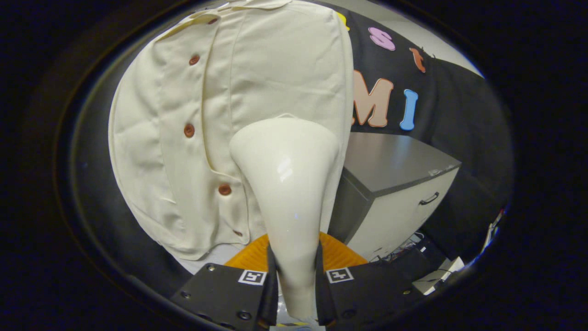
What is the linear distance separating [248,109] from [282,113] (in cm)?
3.3

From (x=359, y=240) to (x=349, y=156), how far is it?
18.4cm

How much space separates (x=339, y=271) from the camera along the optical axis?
0.205ft

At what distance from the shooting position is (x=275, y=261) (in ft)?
0.311

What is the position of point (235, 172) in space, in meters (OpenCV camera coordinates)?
(-0.066, 0.004, 0.148)

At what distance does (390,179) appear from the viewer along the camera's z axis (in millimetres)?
187

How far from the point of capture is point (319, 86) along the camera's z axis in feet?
0.417

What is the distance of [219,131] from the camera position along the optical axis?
0.126 meters

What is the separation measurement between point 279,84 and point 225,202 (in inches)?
6.22

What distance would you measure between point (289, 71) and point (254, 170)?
0.374ft

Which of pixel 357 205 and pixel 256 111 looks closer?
pixel 256 111

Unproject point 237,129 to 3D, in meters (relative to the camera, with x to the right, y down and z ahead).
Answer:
(-0.058, -0.044, 0.130)

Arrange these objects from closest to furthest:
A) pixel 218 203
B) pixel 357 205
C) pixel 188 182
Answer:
pixel 188 182
pixel 218 203
pixel 357 205

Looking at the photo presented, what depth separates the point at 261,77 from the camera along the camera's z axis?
111mm

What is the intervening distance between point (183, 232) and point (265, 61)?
0.921 ft

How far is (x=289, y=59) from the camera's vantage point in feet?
0.349

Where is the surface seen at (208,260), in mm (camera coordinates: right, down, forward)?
(-172, 201, 188)

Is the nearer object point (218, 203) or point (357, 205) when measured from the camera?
point (218, 203)

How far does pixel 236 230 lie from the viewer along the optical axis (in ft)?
0.563

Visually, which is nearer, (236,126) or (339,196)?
(236,126)

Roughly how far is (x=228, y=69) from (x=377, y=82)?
667 mm

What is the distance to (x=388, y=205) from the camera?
19.0cm

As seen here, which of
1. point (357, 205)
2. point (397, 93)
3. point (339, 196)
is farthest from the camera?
point (397, 93)
